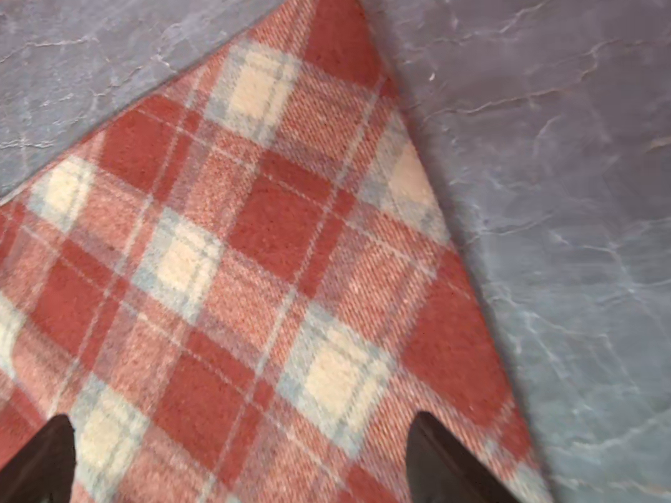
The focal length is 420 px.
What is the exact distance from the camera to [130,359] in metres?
0.215

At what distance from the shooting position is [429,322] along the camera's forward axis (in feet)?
0.640

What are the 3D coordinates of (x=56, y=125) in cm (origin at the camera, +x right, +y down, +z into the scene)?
(-19.2, -8.0, 24.9)

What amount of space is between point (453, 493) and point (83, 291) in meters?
0.211

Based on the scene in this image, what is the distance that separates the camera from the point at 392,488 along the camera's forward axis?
0.198 m

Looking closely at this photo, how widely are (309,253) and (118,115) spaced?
0.151 metres

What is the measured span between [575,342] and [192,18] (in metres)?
0.241

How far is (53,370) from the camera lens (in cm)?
21.6

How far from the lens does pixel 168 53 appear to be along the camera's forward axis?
0.768 ft

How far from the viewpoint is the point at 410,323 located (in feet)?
0.651

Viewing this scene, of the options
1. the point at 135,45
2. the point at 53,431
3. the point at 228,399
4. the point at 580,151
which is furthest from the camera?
the point at 135,45

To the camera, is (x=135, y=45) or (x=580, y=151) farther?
(x=135, y=45)

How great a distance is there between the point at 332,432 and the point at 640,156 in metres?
0.160

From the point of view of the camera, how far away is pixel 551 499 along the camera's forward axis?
0.616 ft

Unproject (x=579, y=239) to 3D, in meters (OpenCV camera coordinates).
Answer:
(0.090, -0.006, 0.190)

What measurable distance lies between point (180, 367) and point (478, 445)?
136mm

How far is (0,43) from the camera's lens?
0.867 feet

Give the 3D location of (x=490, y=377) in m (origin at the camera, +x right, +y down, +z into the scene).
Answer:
(0.056, 0.044, 0.188)

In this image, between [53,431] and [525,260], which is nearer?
[53,431]

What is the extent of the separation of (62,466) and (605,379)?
0.184 metres

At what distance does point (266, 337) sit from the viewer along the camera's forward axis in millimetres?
211

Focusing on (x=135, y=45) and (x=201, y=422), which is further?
(x=135, y=45)

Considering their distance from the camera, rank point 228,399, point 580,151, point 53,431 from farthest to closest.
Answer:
point 228,399, point 580,151, point 53,431
